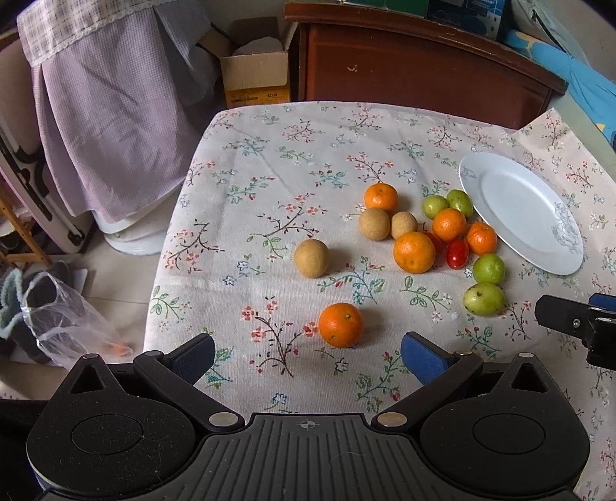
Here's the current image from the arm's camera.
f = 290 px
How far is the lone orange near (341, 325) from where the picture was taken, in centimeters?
Around 17.5cm.

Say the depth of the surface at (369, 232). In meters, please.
Close to 0.234m.

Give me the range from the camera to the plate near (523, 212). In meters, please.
The plate near (523, 212) sits about 0.281m away.

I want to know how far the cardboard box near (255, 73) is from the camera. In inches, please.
Maybe 17.1in.

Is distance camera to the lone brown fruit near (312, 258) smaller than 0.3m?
yes

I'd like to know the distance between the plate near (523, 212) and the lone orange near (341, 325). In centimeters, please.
Best guess: 28.9cm.

